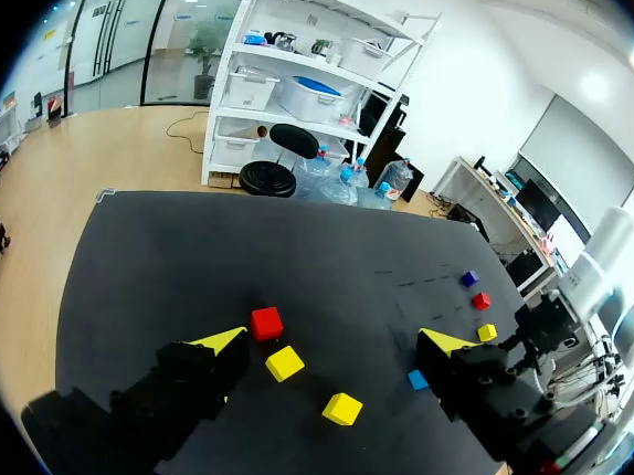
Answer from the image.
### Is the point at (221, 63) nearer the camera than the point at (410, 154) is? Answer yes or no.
yes

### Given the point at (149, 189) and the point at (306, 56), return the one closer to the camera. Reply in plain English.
Comparing the point at (149, 189) and the point at (306, 56), the smaller distance from the camera belongs to the point at (306, 56).

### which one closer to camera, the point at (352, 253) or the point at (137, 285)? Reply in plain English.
Between the point at (352, 253) and the point at (137, 285), the one closer to the camera is the point at (137, 285).

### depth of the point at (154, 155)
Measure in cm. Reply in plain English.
Looking through the camera, the point at (154, 155) is about 151.0 cm away.

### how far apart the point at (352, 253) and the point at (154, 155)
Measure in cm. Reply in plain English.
The direct distance between the point at (352, 253) and the point at (154, 155) works out to 194.4 cm.

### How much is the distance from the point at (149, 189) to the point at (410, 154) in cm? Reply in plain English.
The straight-line distance between the point at (149, 189) and the point at (410, 154) is 245.4 cm.

